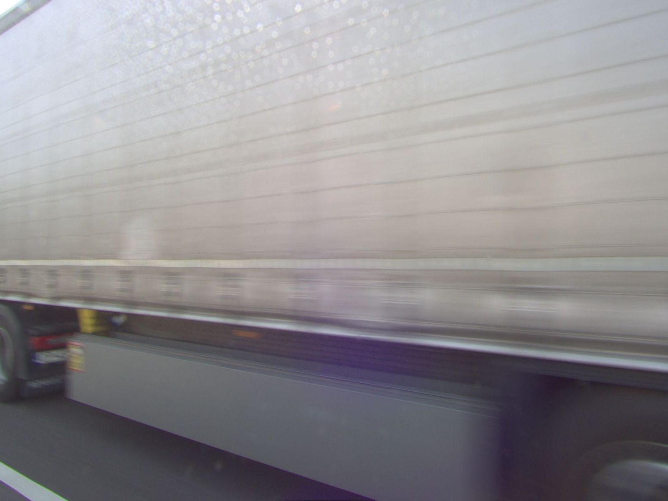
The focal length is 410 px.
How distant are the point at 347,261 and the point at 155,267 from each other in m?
1.57

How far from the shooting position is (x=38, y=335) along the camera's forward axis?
13.3 feet

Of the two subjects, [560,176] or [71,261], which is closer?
[560,176]

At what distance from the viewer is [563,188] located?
163 centimetres

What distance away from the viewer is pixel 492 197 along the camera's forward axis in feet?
5.82

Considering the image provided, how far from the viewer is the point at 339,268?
206cm

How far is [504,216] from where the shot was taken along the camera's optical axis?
1.74 metres

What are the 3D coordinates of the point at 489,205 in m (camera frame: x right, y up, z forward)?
(0.66, 0.19, 1.78)

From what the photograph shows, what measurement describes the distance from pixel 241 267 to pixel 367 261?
2.67ft

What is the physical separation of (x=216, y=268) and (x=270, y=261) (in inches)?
17.0

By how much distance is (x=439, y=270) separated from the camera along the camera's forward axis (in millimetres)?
1810

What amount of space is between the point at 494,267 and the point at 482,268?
0.16ft

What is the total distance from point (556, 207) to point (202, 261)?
2003 millimetres

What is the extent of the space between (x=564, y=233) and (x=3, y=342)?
5.64 metres

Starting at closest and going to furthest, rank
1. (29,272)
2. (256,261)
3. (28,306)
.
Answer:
(256,261), (29,272), (28,306)

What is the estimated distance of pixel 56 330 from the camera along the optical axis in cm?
418

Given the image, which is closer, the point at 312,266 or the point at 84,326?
the point at 312,266

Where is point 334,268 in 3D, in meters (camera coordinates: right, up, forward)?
(0.00, -0.09, 2.06)

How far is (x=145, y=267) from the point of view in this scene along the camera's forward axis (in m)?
2.99

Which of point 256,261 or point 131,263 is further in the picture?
point 131,263

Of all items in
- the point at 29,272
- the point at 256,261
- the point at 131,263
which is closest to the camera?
the point at 256,261

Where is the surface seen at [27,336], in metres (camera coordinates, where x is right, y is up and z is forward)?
(-3.07, -0.83, 4.02)

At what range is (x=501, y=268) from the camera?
1.76m
